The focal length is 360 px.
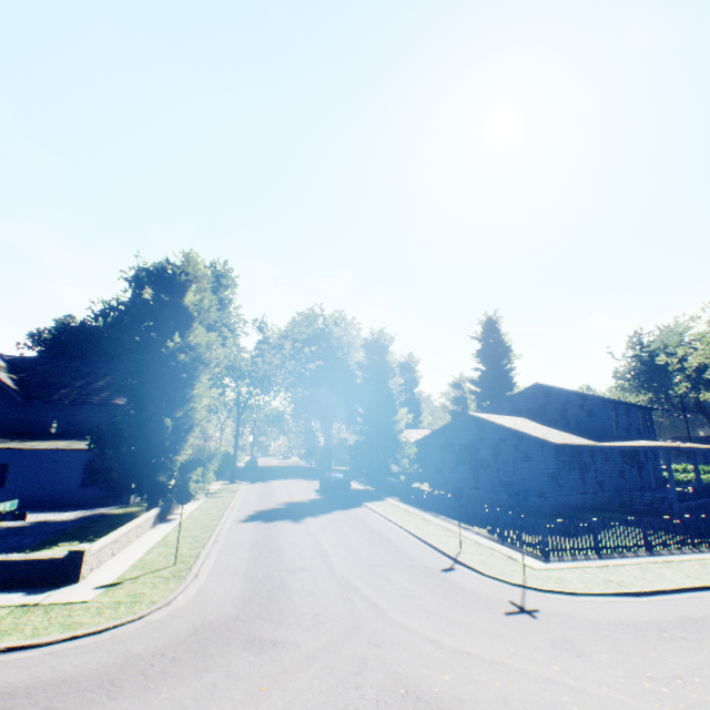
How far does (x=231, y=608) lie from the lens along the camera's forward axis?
8.69 m

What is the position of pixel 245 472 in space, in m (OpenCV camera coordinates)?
(-15.89, 17.02, 51.62)

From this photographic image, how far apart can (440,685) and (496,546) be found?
9.74m

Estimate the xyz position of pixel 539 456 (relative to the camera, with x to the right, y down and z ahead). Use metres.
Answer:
(11.86, 6.52, 22.80)

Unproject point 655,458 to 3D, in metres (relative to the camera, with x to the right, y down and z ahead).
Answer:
(27.76, 9.60, 32.84)

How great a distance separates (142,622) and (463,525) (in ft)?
49.2

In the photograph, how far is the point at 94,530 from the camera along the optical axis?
16.1 metres

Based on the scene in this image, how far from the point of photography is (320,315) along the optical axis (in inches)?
2589

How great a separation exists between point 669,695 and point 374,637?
5089 millimetres

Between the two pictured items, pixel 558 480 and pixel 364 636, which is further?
pixel 558 480

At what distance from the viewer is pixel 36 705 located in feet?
17.7

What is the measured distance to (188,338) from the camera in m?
22.1

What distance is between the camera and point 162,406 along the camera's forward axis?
18.9 m

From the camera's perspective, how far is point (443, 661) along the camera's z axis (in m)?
6.70

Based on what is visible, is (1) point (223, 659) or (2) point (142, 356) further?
(2) point (142, 356)

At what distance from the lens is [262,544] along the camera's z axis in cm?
1450

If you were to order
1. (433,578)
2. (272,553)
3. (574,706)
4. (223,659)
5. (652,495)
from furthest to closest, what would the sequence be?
1. (652,495)
2. (272,553)
3. (433,578)
4. (223,659)
5. (574,706)

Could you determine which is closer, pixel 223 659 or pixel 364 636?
pixel 223 659

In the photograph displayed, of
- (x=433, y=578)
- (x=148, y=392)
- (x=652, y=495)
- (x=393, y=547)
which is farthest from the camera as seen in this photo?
(x=652, y=495)

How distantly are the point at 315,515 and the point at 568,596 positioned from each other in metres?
13.9

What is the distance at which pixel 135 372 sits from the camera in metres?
20.2

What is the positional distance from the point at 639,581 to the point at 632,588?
0.84 meters

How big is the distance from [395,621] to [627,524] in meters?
12.2
